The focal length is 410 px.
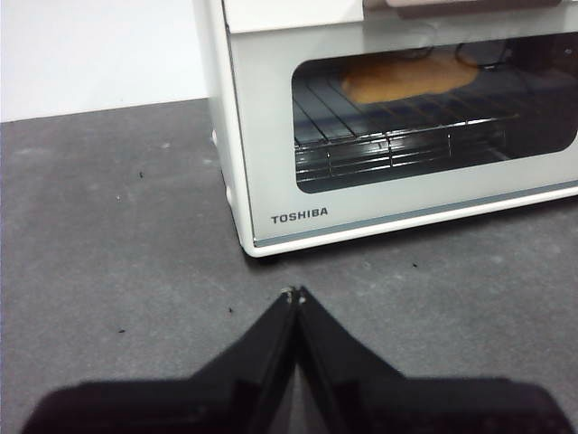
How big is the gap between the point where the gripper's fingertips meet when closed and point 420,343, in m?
0.166

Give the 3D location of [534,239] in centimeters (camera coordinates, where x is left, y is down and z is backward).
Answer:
(-19.8, 1.8, -34.3)

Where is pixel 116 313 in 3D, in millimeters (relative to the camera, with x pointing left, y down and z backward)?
(128, 68, -294)

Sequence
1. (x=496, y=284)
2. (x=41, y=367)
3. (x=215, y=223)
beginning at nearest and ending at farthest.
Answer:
(x=41, y=367), (x=496, y=284), (x=215, y=223)

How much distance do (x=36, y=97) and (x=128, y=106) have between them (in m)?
0.134

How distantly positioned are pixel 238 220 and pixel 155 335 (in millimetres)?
96

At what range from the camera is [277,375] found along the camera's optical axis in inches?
3.46

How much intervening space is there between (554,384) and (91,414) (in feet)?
0.853

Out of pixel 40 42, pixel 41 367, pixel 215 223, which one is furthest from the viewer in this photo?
pixel 40 42

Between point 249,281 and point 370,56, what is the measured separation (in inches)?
7.11

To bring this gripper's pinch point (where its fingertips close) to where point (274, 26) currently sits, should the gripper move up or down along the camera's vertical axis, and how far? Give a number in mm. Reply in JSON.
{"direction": "up", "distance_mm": 133}

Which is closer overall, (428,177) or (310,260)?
(428,177)

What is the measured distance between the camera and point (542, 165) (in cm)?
32.8

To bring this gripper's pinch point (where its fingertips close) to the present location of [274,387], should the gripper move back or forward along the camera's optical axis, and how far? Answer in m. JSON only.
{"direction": "back", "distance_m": 0.038}

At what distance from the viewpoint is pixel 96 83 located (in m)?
0.655

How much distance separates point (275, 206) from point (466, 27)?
16.3 cm

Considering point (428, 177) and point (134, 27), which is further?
point (134, 27)

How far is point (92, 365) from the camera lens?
0.845 ft

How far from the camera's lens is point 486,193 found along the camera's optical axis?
1.074 ft

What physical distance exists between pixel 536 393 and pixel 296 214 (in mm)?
244

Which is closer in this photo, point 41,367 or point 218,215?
point 41,367

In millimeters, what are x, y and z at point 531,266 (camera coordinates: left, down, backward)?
(-180, 37, -315)

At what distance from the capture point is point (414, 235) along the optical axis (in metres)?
0.354

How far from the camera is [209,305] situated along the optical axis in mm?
297

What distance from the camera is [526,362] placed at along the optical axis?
0.806 feet

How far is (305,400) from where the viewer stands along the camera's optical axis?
0.112 m

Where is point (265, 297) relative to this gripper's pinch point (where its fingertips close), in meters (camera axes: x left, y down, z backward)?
(0.023, 0.029, -0.179)
